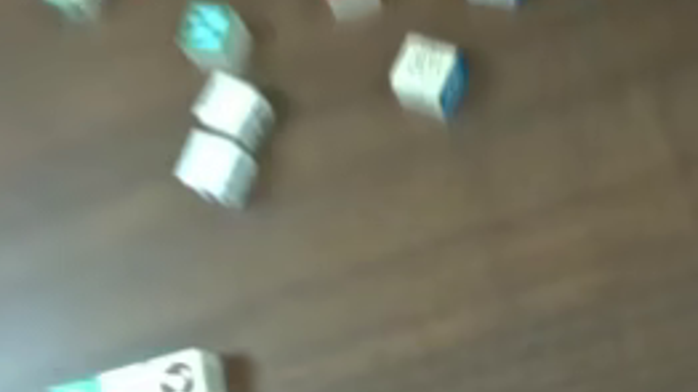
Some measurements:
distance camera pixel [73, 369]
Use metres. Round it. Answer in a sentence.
The z-distance from the camera to pixel [73, 369] is 0.52 m.
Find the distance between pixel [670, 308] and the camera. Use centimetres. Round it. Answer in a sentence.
Pixel [670, 308] appears at a camera distance of 44 cm.
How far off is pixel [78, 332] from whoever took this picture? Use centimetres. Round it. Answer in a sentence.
The camera is separated from pixel [78, 332] by 52 cm.
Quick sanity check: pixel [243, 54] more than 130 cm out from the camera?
Nope
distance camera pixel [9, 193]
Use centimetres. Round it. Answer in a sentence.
The camera is separated from pixel [9, 193] by 57 cm.
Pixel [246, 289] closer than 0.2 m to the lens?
Nope
